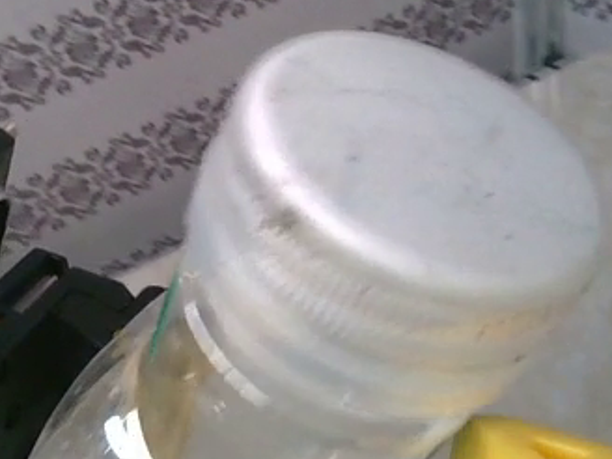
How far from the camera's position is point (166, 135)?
712 millimetres

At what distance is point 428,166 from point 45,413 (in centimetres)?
14.3

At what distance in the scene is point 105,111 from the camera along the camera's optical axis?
2.180 ft

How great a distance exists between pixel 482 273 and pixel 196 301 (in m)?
0.032

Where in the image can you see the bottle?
(381, 222)

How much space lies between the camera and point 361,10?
2.441 feet

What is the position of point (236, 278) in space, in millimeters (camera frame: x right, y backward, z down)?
(-7, -76, 5)

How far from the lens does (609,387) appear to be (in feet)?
1.719

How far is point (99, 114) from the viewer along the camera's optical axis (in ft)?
2.180

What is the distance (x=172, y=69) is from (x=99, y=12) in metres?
0.092

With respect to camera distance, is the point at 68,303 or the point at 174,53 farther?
the point at 174,53

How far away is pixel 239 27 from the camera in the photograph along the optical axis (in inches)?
27.04

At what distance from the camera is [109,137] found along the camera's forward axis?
2.234 ft

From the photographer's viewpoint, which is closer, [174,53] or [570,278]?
[570,278]

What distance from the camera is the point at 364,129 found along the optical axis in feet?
0.249

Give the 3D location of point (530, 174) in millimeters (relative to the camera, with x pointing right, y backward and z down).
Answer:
(23, -81, -6)

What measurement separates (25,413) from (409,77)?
0.449 ft

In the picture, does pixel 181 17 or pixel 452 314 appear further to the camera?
pixel 181 17
